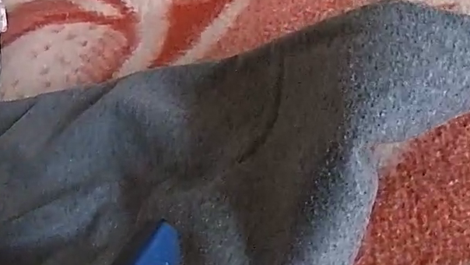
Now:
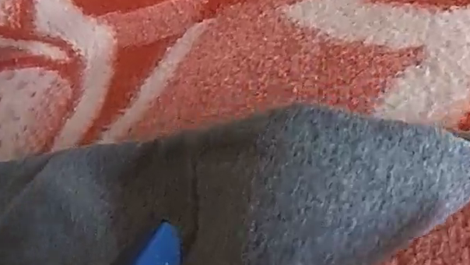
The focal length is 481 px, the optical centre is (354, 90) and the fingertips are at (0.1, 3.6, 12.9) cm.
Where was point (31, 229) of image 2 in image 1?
[93, 141]
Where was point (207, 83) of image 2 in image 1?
[267, 29]
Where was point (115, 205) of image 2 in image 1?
[191, 111]
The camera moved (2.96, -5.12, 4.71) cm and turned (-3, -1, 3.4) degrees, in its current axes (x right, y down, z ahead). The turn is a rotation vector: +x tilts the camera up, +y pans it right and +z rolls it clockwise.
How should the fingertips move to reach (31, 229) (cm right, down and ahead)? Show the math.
In image 1: (93, 141)
Lens distortion: too large to triangulate
Estimated depth ≈ 21.3 cm
Right of the camera ≈ -17.8 cm
Down from the camera ≈ 7.6 cm
Offset = (right, down, depth) - fingertips = (-17.8, 7.6, 21.3) - (0.1, 3.6, 12.9) = (-17.9, 4.0, 8.4) cm
Between the fingers? no
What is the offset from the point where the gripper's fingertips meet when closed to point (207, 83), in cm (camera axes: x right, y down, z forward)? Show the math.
In image 1: (267, 29)
Lens distortion: small
With the camera's turn undone = (267, 29) rotated by (3, 1, -3.4) degrees = (271, 9)
Parallax in y = 9 - 83 = -74 px
Pixels from centre = 9 - 90 = -81 px
Depth = (focal length · move down - pixels from centre · move ahead) / parallax = (481 · (-5.12) - (-81) · 4.71) / (-74) = (-2462.72 - (-381.51)) / (-74) = -2081.21 / (-74) = 28.1 cm
Right of the camera ≈ -8.9 cm
Down from the camera ≈ -0.4 cm
Offset = (right, down, depth) - fingertips = (-8.9, -0.4, 28.1) - (0.1, 3.6, 12.9) = (-9.0, -4.0, 15.2) cm
Between the fingers? no
